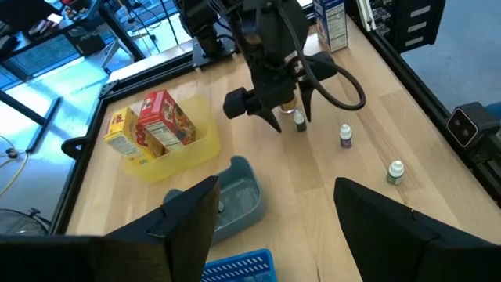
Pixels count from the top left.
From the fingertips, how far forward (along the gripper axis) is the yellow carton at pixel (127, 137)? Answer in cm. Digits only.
32.4
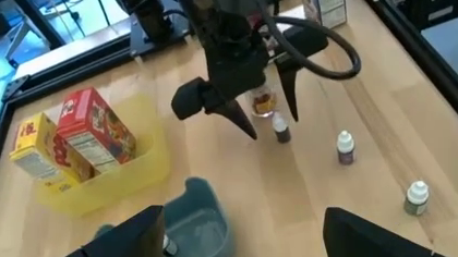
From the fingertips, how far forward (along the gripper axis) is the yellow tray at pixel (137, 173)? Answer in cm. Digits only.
33.8
